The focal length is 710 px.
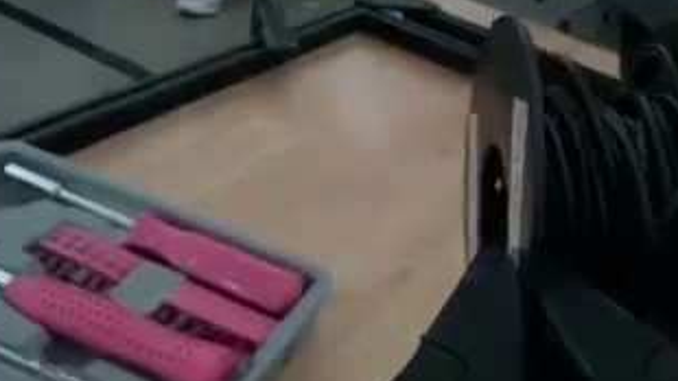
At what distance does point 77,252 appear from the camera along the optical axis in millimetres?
357

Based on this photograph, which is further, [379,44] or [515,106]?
[379,44]

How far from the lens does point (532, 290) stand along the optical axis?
89 millimetres

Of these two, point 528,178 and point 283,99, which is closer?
point 528,178

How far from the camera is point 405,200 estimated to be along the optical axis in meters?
0.45

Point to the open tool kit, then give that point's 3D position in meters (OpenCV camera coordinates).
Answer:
(88, 290), at (-0.110, 0.044, 0.343)

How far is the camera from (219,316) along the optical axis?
330mm

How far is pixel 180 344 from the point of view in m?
0.30

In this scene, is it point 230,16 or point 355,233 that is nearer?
point 355,233

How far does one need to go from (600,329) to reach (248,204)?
1.203ft

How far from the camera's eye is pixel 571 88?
126 mm

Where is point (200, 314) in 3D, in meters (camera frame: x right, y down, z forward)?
(-0.059, 0.054, 0.330)

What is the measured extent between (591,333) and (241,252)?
288 mm

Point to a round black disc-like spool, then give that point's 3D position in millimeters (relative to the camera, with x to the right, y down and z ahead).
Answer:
(613,182), at (47, -1, 116)

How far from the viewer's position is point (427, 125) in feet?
1.76

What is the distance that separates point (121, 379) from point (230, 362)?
4.2cm

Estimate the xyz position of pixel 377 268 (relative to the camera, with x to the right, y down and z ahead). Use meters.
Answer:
(0.022, 0.043, 0.398)

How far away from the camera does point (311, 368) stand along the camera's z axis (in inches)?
13.22

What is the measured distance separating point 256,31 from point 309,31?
43 mm
